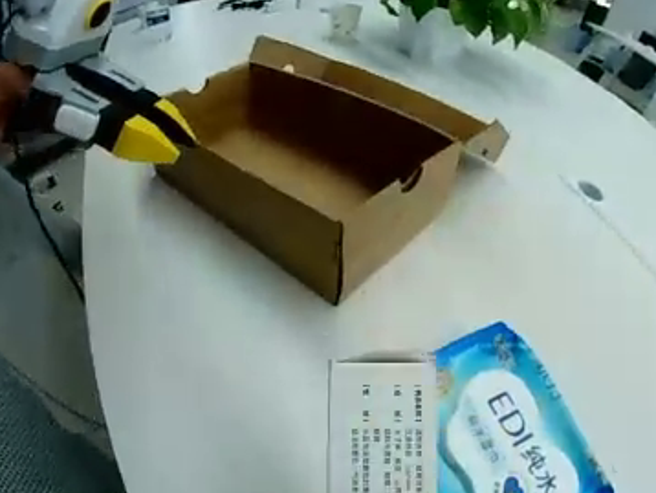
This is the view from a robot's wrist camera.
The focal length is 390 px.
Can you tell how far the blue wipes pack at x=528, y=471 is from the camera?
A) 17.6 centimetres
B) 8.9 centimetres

A

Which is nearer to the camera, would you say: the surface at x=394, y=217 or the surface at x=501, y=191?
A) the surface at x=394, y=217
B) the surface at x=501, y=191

A

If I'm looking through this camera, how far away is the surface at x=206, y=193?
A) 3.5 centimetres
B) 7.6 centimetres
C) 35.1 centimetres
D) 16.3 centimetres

C

